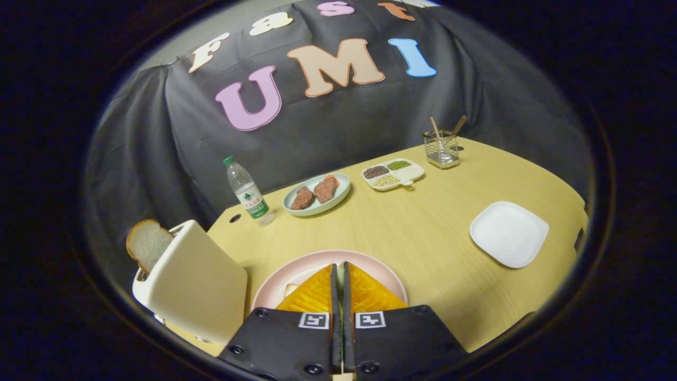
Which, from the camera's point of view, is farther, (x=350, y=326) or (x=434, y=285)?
(x=434, y=285)

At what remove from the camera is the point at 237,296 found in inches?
7.71

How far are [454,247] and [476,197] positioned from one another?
16.3 centimetres

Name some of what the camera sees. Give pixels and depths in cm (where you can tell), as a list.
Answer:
- bread slice (145, 242)
- white tray (509, 233)
- pink plate (390, 276): 18.8 cm
- cream toaster (195, 280)

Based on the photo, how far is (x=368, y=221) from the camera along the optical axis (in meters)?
0.346

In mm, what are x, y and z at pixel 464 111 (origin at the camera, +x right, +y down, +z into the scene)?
(631, -515, 628)

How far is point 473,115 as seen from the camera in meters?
0.631

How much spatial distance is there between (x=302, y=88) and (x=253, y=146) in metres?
0.380

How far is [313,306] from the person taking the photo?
8.2 centimetres

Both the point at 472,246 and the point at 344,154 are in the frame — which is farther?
the point at 344,154

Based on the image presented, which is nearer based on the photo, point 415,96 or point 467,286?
point 467,286

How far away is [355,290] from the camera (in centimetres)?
10.1

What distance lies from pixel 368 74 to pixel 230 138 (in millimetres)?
729

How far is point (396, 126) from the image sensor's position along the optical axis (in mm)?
709

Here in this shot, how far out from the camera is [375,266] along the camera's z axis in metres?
0.211

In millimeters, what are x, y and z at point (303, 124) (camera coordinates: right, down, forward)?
(-175, -368, 683)

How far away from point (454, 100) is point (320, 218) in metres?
0.894

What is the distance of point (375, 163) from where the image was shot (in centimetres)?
65.2
